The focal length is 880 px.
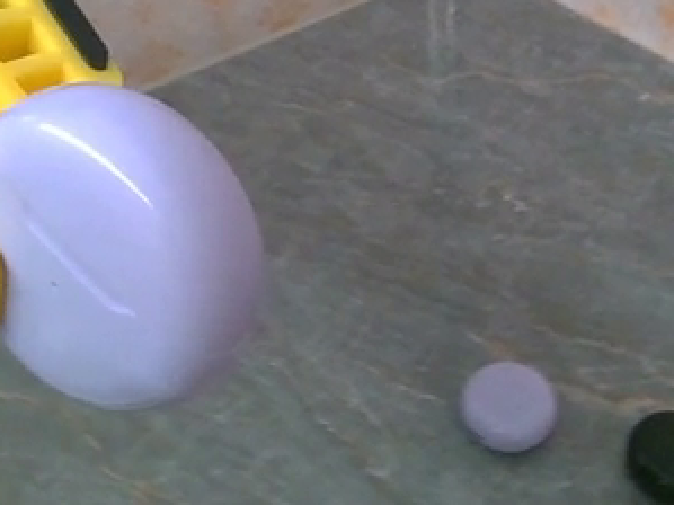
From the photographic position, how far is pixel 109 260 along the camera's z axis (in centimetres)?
12.1

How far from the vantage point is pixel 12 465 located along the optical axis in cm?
48.9

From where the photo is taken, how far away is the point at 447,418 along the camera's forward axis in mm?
487

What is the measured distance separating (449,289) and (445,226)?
0.06 m

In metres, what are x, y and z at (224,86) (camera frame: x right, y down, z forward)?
(-0.094, -0.139, 0.731)

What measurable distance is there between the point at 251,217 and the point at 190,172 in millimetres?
11

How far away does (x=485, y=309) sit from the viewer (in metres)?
0.54

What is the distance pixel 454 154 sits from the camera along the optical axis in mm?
643

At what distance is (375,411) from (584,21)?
1.456 feet

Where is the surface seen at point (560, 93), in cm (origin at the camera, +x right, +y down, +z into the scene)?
(17.7, -12.6, 68.6)

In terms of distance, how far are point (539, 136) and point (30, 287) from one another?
56.6 centimetres

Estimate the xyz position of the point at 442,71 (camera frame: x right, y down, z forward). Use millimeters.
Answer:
(89, -152, 723)

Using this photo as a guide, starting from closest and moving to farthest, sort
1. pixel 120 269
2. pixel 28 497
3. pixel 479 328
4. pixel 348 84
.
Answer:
pixel 120 269, pixel 28 497, pixel 479 328, pixel 348 84

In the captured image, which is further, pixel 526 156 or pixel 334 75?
pixel 334 75

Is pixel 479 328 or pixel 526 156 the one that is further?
pixel 526 156

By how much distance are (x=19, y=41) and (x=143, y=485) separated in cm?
36.0

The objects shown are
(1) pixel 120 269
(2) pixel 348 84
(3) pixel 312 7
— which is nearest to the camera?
(1) pixel 120 269

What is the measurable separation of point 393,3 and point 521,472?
49.0 cm

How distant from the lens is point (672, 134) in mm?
640

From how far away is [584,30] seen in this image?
0.75 metres

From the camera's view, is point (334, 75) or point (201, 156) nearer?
point (201, 156)

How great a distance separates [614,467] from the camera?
0.46 metres

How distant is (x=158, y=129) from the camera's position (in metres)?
0.12
